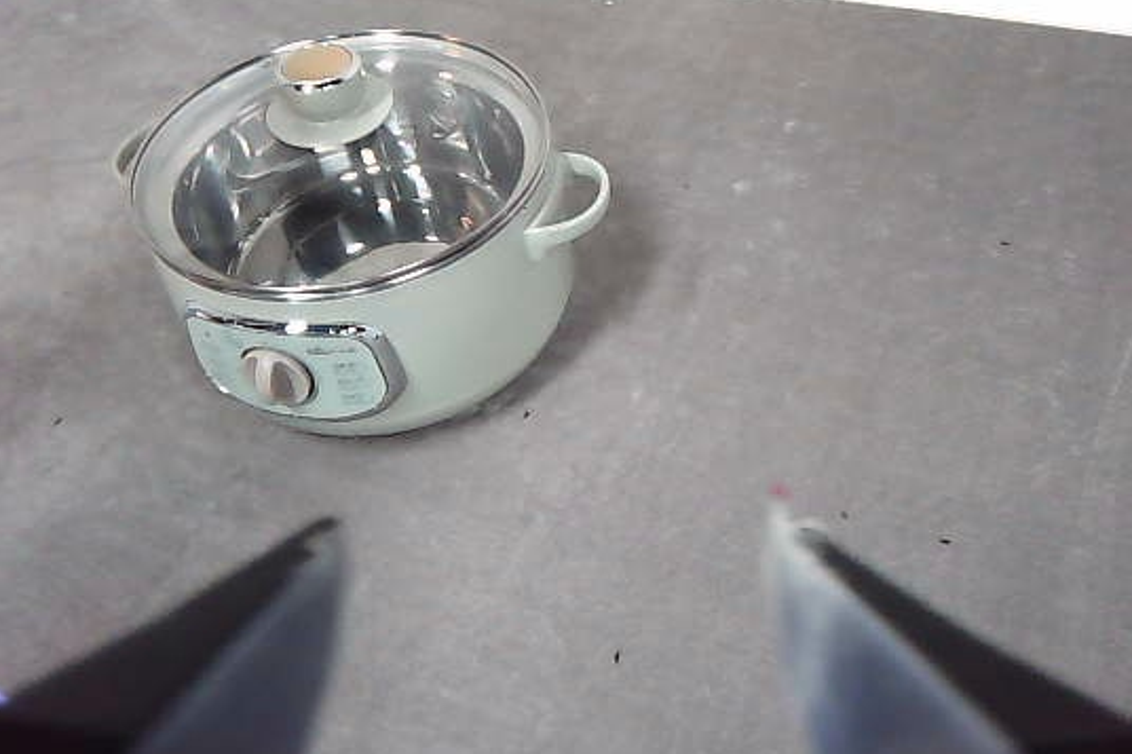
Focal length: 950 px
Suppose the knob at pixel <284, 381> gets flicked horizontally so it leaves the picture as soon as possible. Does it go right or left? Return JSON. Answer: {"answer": "left"}
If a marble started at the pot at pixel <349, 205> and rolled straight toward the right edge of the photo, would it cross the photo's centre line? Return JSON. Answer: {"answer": "yes"}
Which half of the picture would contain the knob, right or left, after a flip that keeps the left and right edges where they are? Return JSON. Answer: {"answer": "left"}
